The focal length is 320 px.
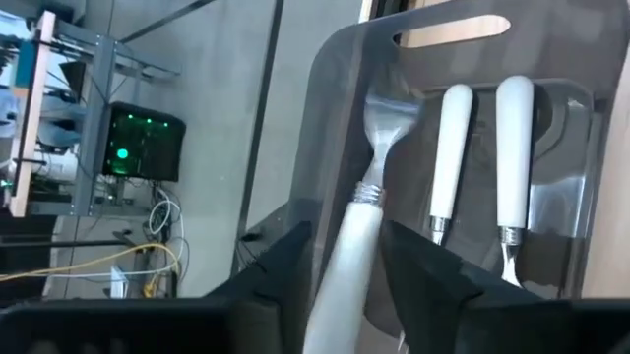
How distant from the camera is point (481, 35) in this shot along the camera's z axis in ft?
0.665

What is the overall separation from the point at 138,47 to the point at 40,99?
1.591 metres

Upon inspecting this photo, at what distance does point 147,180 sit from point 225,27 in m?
1.266

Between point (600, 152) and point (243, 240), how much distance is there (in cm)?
71.9

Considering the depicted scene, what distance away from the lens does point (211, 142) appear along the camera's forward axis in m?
2.069

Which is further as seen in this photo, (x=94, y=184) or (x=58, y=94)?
(x=58, y=94)

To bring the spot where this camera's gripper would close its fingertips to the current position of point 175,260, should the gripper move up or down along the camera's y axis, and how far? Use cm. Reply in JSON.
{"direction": "down", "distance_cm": 54.5}

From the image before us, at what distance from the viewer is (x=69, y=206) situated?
2166mm

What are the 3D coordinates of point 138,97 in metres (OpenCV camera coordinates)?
(-1.754, -0.803, 3.089)

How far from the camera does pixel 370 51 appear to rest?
18.4cm

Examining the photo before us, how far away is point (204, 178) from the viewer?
2085 millimetres

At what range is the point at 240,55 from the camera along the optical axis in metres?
1.926

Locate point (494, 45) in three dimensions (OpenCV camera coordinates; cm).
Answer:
(11.0, -8.4, 19.7)

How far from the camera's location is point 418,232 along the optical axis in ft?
0.709

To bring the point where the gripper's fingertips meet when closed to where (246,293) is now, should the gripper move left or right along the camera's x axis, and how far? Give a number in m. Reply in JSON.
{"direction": "left", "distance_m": 0.024}

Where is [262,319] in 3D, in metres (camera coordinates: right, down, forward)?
(-0.008, 0.020, 0.046)

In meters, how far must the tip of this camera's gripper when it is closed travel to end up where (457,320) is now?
0.053

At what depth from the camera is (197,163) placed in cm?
216.5

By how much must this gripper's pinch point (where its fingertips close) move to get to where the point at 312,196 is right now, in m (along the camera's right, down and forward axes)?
(-0.014, -0.009, 0.096)

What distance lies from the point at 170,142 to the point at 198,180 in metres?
0.426

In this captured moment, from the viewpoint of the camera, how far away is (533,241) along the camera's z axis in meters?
0.171

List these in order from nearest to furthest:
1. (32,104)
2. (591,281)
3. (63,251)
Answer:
(591,281)
(32,104)
(63,251)

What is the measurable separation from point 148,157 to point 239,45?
3.323 ft

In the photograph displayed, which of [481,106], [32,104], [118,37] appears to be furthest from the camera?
[118,37]

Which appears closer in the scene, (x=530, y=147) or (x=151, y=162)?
(x=530, y=147)

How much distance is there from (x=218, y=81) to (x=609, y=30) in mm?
2159

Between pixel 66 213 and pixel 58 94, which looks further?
pixel 58 94
